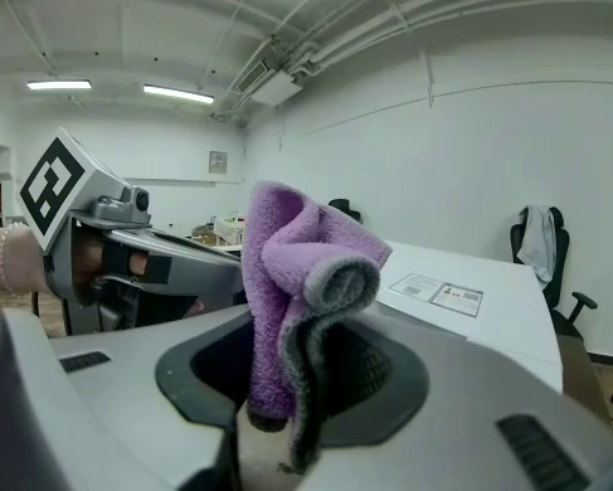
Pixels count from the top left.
Q: Tell me the distance between the camera and the surface at (278,96). Measure in centimeters. No need to be exact. Don't use digits.
A: two hundred sixty-two centimetres
Q: Tell me the distance between the camera and the surface at (388,193). Measure in centimeters. No need to be exact. Don't use digits.
A: one hundred eighty-nine centimetres
Q: Tell me the distance between the camera and the surface at (292,158). Measure in centimeters. No need to be exact. Don't use digits.
A: three hundred one centimetres
Q: Tell me the distance between the camera and the surface at (189,79). Measure in centimeters. No need to be exact. Don't use digits.
A: two hundred forty centimetres
Q: Tell me the distance between the camera and the surface at (316,103). Measure in centimeters. No need to be exact. Don't use digits.
A: two hundred forty-three centimetres
